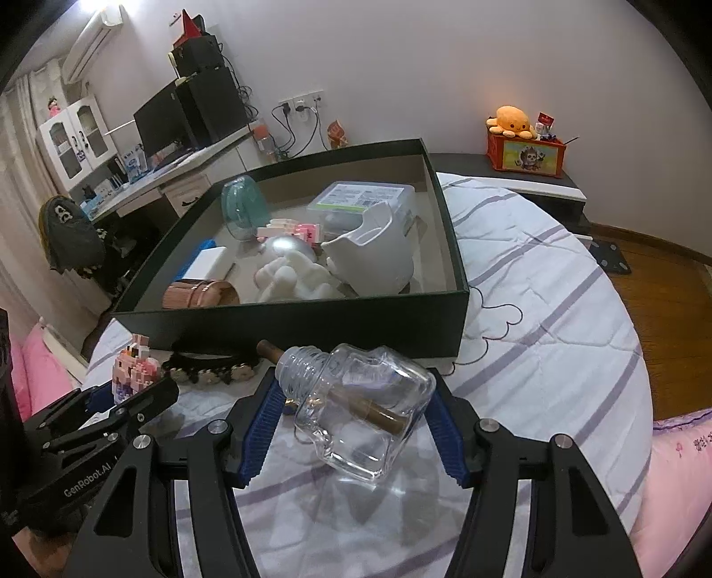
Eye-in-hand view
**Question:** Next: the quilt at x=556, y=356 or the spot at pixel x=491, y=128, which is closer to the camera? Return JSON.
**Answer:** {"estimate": "quilt at x=556, y=356"}

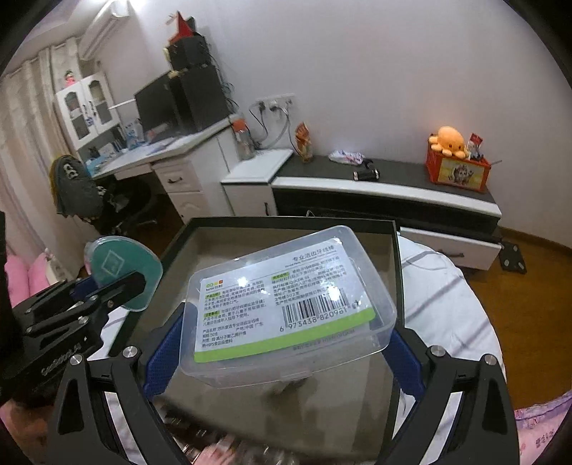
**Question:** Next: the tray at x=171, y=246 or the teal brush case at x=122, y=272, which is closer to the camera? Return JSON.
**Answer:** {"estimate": "teal brush case"}

